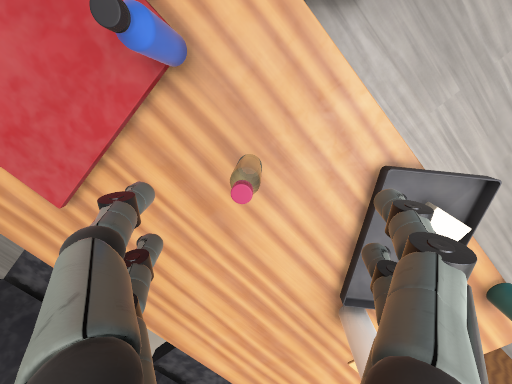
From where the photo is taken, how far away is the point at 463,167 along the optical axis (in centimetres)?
108.9

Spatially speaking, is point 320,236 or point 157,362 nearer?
point 320,236

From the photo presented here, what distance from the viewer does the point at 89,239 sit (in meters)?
0.07

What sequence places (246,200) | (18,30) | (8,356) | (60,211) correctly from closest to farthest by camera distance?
(246,200)
(18,30)
(60,211)
(8,356)

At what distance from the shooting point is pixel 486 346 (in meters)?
0.51

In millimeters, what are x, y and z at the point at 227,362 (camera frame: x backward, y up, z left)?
(-575, -461, 77)

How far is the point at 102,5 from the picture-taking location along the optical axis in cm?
17.8

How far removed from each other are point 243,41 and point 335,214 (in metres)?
0.32

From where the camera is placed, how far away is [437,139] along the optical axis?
104.5cm

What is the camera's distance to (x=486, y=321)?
0.47m

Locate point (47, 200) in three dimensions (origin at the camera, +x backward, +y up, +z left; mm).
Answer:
(-397, -16, 389)

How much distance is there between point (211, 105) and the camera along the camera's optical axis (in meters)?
0.34

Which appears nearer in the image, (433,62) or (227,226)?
(227,226)

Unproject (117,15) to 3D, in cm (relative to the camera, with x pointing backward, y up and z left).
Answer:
(-18.1, 15.0, 11.8)

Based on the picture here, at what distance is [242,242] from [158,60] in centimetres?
32.7

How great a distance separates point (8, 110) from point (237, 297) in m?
0.53

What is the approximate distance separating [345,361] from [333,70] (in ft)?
2.20

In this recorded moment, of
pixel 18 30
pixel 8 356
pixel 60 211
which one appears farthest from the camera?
pixel 8 356

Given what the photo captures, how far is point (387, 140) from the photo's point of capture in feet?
1.12

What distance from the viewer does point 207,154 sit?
36.4 centimetres

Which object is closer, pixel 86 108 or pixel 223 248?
pixel 86 108

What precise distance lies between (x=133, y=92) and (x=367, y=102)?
353 mm

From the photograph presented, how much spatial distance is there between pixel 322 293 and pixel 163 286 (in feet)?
1.17
